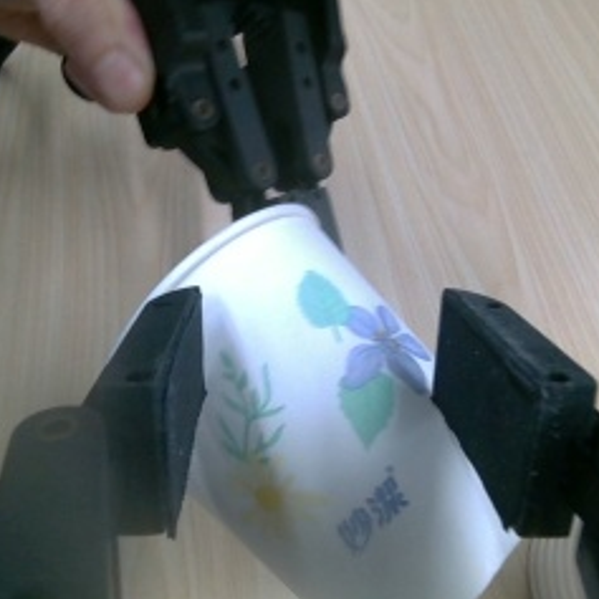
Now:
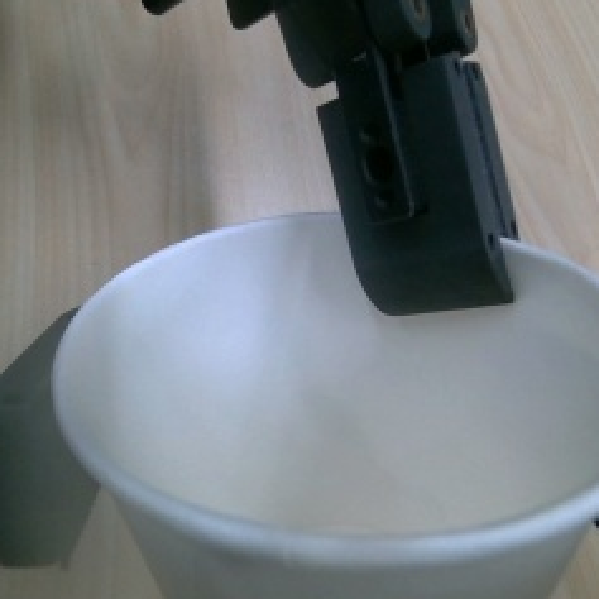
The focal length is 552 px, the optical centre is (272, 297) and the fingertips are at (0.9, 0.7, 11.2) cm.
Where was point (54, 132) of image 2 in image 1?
[79, 196]
